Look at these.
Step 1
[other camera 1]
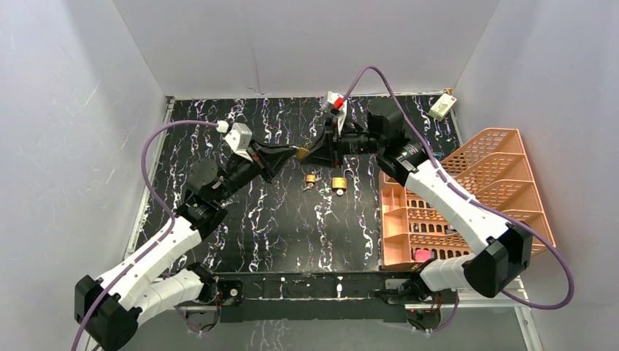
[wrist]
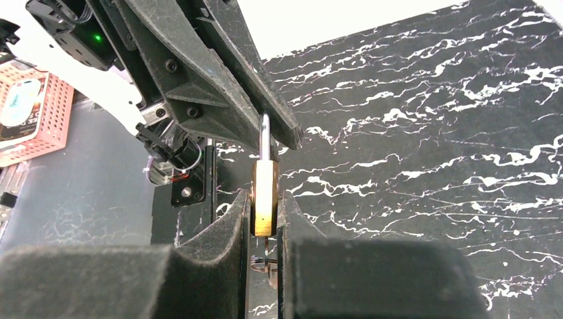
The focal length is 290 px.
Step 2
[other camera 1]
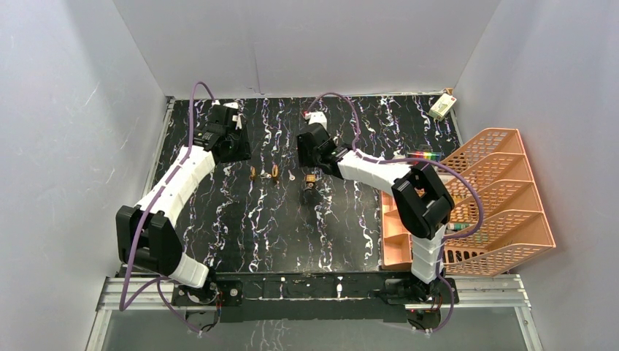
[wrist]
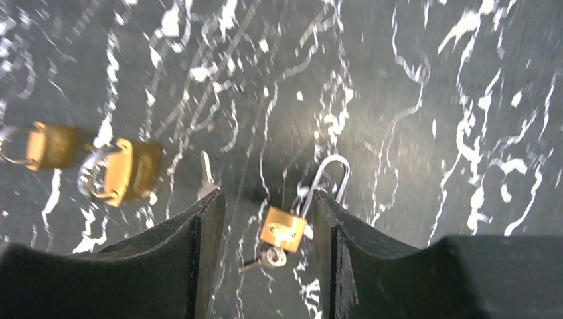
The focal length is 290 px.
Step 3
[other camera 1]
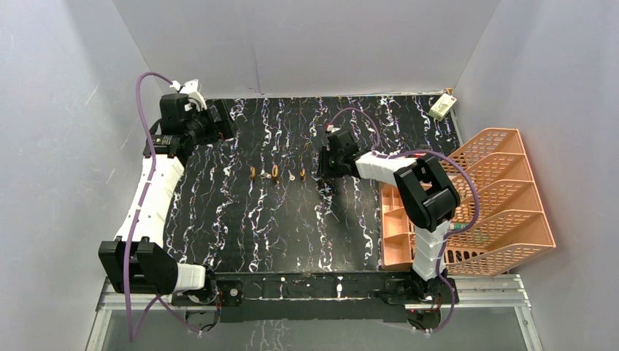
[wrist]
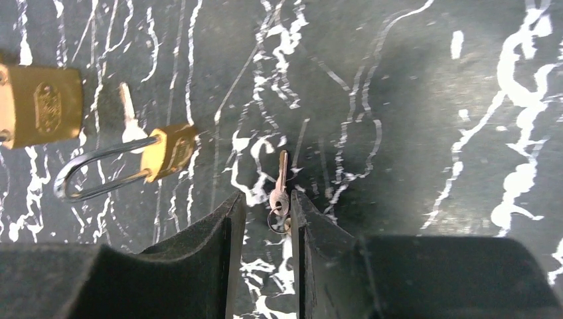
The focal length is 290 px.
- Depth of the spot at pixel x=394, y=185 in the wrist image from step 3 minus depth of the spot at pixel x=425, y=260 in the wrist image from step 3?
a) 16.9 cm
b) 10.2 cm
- b
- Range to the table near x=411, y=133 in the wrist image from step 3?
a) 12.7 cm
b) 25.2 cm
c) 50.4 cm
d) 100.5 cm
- a
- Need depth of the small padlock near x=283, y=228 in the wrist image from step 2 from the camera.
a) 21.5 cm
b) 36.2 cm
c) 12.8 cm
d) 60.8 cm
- a
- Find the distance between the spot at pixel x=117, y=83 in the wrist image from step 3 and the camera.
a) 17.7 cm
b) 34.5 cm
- a
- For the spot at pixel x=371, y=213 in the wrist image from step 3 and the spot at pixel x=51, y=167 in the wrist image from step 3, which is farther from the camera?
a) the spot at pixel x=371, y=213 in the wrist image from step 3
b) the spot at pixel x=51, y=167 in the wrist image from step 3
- b
